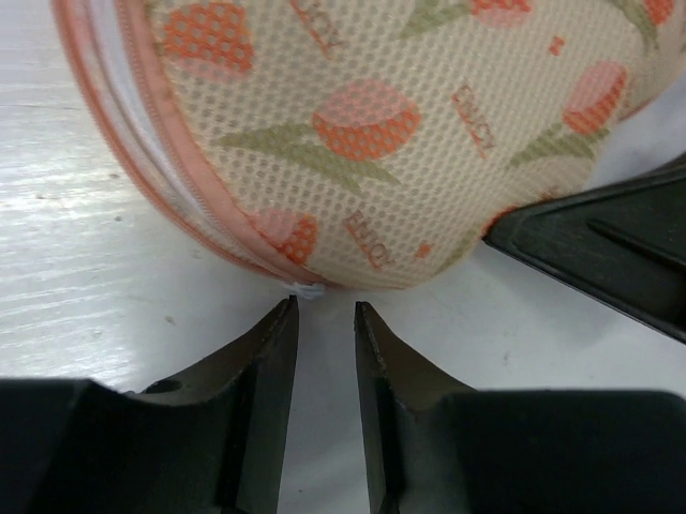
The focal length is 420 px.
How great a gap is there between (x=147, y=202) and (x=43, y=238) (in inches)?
1.26

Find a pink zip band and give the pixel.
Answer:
[196, 164]

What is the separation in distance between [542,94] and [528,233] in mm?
52

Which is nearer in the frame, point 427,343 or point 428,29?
point 428,29

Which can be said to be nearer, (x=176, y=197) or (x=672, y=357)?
(x=176, y=197)

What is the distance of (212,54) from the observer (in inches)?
4.05

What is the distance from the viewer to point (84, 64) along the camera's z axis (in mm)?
110

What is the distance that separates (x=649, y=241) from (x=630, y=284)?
0.017 metres

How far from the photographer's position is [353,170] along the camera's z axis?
0.123 metres

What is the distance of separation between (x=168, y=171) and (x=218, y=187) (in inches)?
0.57

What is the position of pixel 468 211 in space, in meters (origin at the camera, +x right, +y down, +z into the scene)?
(0.042, -0.016, 0.137)

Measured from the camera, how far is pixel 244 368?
8.4cm

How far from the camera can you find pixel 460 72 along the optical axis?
11.7cm

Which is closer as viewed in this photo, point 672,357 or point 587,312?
point 587,312

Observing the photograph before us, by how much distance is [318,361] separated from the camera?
0.537 ft

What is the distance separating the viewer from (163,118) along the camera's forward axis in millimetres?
105

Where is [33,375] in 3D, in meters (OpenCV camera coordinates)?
(-0.096, 0.036, 0.129)

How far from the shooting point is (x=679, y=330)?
14.1 centimetres
